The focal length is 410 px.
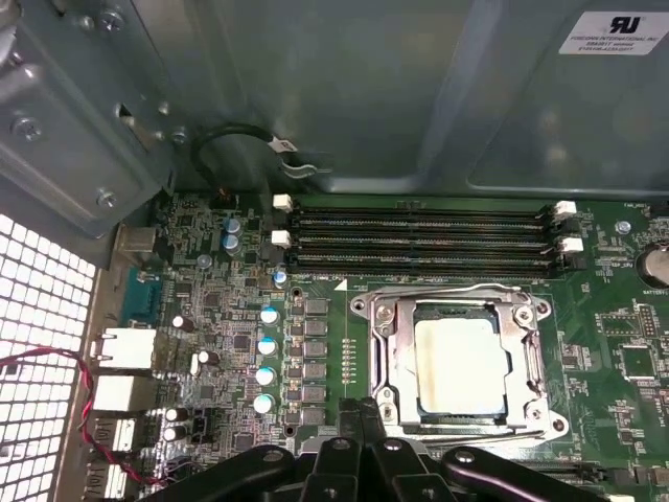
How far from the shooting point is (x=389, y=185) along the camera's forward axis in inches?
9.09

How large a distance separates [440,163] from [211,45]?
0.12 meters

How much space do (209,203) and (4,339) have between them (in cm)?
11.9

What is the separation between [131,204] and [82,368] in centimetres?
7.0

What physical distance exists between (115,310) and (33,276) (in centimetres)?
5.3

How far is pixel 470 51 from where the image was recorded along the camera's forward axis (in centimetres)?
13.9

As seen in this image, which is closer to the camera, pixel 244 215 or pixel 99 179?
pixel 99 179

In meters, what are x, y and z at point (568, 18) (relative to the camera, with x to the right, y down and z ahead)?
(0.071, -0.073, 0.125)

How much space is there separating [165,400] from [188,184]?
11.1cm

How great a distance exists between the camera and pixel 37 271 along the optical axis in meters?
0.14

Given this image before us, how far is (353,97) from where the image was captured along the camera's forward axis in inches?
6.48

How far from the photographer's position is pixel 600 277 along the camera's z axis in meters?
0.22

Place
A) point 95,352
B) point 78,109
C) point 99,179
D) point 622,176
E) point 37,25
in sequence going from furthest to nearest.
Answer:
point 622,176 → point 95,352 → point 99,179 → point 78,109 → point 37,25

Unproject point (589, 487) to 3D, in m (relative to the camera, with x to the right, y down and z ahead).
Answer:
(0.111, 0.102, 0.179)

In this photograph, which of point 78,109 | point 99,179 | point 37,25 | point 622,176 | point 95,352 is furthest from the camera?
point 622,176

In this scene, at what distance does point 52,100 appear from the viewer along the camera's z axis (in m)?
0.12

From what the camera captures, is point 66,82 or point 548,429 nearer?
point 66,82

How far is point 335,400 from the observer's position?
7.73 inches

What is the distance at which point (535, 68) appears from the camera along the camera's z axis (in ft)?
0.47

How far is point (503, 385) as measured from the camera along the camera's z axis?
0.19 metres

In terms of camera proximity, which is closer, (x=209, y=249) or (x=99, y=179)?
(x=99, y=179)

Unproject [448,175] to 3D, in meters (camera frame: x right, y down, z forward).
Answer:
(0.060, -0.042, 0.216)

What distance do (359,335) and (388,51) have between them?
0.419 feet
